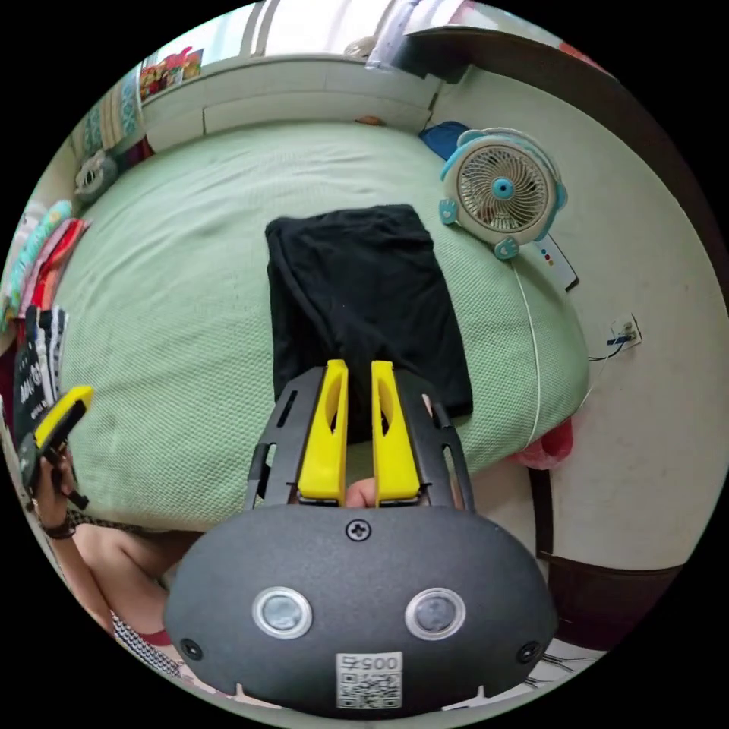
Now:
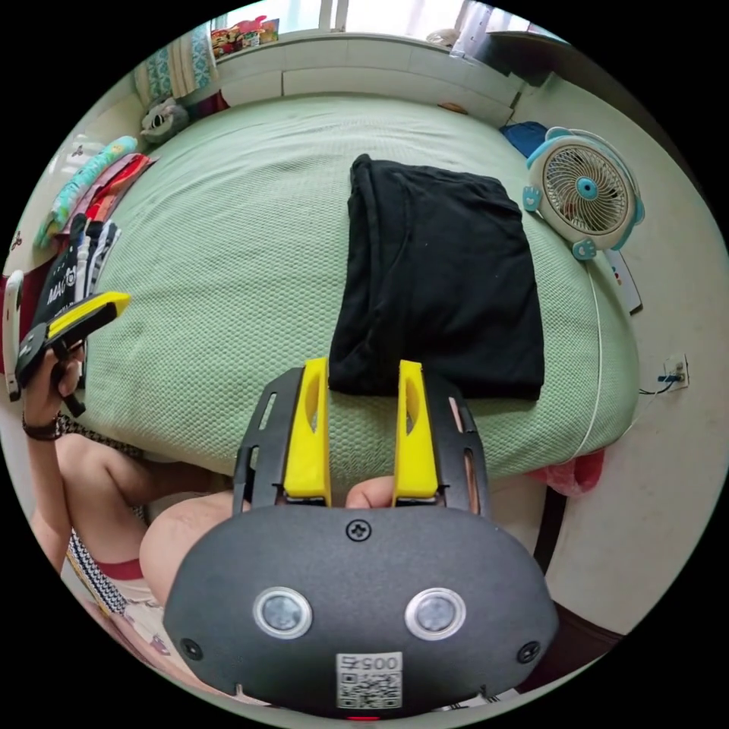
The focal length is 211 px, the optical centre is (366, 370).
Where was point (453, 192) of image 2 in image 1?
[363, 237]
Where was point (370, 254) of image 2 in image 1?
[291, 329]
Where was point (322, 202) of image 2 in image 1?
[244, 271]
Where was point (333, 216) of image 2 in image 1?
[256, 285]
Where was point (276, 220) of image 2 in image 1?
[206, 299]
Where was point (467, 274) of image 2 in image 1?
[381, 325]
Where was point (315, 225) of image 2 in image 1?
[241, 299]
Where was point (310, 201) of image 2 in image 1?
[233, 272]
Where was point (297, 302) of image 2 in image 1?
[241, 381]
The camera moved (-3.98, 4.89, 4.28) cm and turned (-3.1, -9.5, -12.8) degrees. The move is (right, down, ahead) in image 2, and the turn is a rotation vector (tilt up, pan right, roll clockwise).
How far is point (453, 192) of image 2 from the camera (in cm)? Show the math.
Same point in image 1: (363, 237)
Lens distortion: too large to triangulate
Estimated depth ≈ 23.1 cm
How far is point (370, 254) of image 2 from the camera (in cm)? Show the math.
Same point in image 1: (291, 329)
Lens distortion: too large to triangulate
Estimated depth ≈ 21.2 cm
